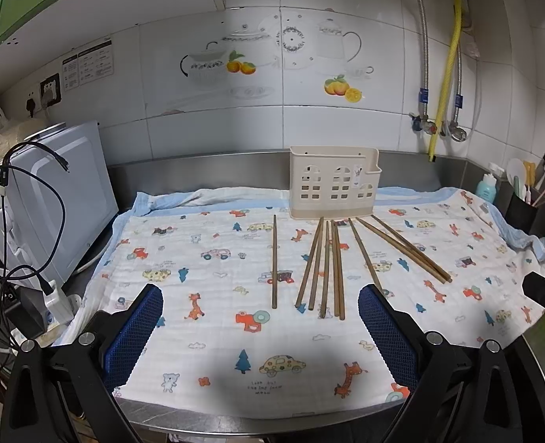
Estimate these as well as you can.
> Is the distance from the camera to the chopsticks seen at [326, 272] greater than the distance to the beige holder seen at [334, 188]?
no
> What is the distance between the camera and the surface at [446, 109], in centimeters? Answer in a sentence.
The surface at [446, 109] sits 52.1 cm from the camera.
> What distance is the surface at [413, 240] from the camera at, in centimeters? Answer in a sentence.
Looking through the camera, the surface at [413, 240] is about 44.2 cm away.
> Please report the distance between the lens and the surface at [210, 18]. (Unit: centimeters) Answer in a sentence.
From the lens, the surface at [210, 18] is about 39.0 cm away.
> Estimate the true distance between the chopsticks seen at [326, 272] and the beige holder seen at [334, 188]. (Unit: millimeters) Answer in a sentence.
From the chopsticks seen at [326, 272] to the beige holder seen at [334, 188] it is 184 mm.
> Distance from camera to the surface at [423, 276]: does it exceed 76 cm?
no
